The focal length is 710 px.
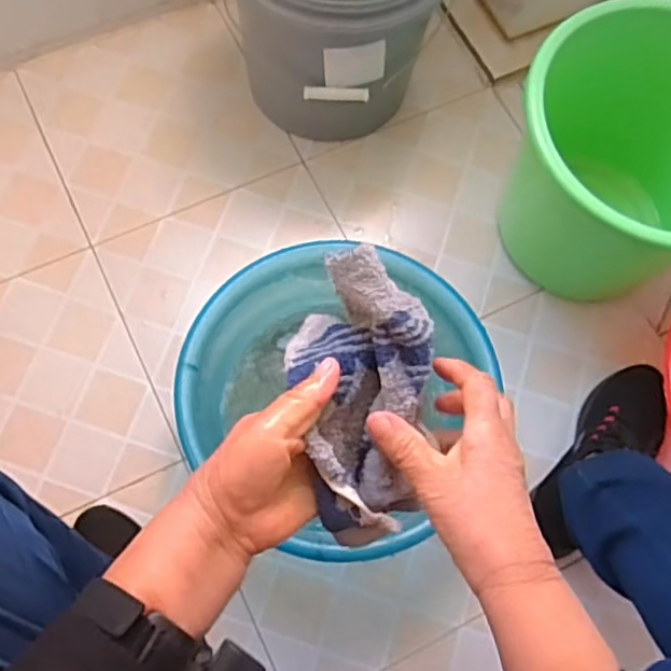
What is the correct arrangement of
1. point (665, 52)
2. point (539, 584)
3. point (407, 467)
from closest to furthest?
point (539, 584), point (407, 467), point (665, 52)

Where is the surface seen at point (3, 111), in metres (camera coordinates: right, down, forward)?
(-0.443, -0.299, 0.939)

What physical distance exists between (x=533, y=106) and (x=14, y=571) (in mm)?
602

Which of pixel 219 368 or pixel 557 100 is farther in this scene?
pixel 557 100

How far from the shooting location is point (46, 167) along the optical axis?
91.9 centimetres

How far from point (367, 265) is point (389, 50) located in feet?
1.649

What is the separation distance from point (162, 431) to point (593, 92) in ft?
2.178

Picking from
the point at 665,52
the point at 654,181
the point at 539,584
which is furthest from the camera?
the point at 654,181

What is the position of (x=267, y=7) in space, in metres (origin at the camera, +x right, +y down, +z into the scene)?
(-0.071, -0.344, 0.740)

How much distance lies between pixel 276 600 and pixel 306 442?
0.414 metres

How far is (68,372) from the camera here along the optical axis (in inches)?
33.05

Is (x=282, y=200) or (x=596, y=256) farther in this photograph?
(x=282, y=200)

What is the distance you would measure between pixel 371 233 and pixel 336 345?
494mm

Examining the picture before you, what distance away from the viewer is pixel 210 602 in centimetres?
39.9

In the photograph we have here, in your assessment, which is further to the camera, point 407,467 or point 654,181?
point 654,181

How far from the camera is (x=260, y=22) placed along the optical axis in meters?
0.790

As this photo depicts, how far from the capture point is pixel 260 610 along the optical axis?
0.766 m

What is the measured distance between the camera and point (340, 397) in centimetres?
44.5

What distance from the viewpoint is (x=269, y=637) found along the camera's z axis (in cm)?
76.0

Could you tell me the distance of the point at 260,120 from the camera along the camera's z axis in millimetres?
952

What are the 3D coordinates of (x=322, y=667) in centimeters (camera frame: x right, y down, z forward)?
(-1.4, 35.1, 75.5)

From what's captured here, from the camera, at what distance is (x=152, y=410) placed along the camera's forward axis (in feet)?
2.744

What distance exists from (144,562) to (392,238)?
2.030ft
